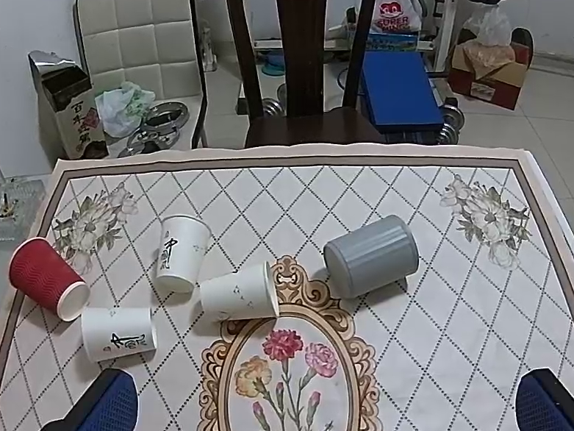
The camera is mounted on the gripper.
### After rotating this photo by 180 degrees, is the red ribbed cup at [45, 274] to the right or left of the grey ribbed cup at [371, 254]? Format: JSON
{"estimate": "right"}

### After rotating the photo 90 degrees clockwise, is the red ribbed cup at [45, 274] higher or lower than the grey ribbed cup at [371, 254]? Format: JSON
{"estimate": "higher"}

